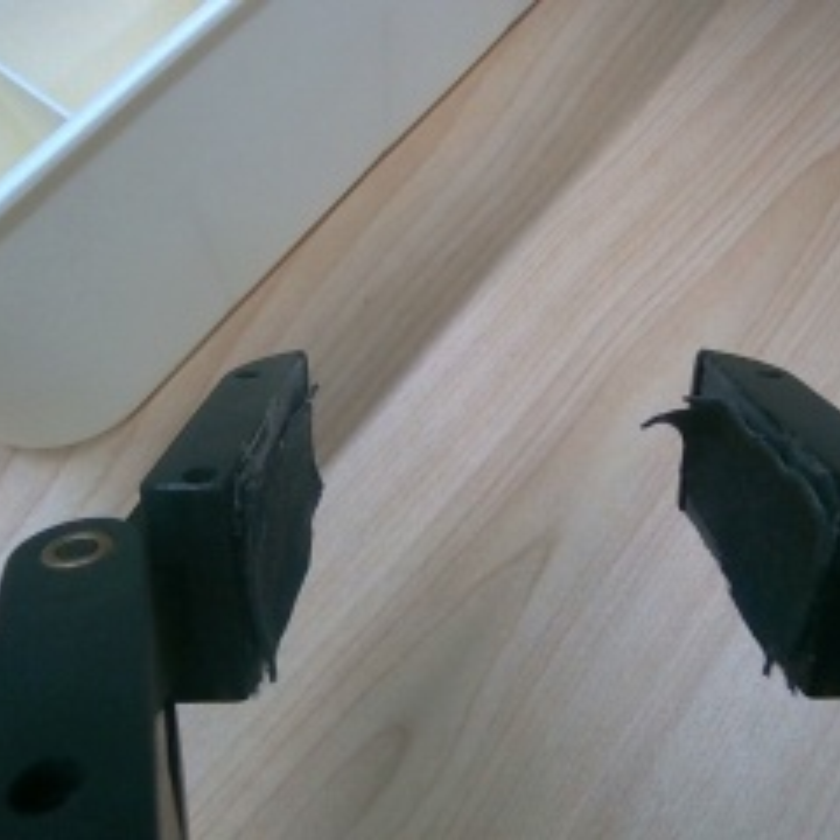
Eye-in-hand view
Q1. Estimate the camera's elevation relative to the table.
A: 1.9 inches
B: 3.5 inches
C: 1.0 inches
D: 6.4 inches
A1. D

